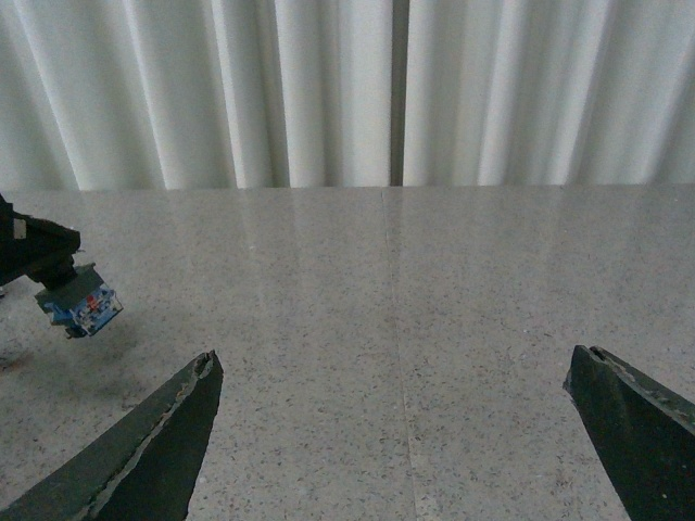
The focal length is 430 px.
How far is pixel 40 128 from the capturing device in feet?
2.23

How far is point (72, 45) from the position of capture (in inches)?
23.48

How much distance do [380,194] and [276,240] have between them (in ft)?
0.64

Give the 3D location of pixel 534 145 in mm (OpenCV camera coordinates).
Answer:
(295, -190, 680)

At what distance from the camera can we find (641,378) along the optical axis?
8.5cm

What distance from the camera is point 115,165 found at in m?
0.70

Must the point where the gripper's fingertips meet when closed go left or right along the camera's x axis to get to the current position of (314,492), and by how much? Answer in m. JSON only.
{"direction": "left", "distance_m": 0.027}

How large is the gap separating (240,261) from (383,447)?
275 mm

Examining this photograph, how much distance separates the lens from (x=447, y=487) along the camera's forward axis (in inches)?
9.65

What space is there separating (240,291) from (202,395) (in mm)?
342

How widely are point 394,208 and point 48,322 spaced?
1.360ft

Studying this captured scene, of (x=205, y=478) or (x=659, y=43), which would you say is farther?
(x=659, y=43)

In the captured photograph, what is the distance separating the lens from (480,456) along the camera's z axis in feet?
0.86

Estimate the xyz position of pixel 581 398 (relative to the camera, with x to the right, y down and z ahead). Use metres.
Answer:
(0.053, 0.030, 0.097)

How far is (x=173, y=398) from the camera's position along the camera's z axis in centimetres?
7.9

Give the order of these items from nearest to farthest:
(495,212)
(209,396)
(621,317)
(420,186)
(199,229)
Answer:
(209,396) → (621,317) → (199,229) → (495,212) → (420,186)

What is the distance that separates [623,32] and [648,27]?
31mm

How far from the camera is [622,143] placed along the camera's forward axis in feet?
2.21

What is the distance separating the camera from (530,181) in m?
0.71

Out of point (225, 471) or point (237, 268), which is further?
point (237, 268)

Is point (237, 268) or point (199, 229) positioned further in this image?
point (199, 229)

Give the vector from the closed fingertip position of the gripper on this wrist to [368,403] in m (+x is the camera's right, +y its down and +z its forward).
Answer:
(0.006, 0.073, 0.199)

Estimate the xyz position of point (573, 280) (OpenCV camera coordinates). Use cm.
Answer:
(22.8, 1.5, 43.4)

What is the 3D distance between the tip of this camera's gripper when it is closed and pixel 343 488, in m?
0.18

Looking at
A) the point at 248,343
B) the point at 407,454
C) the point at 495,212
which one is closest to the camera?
the point at 407,454

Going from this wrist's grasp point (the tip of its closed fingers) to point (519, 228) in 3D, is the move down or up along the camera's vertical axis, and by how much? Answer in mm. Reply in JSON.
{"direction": "up", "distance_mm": 69}

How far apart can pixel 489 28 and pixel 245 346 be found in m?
0.53
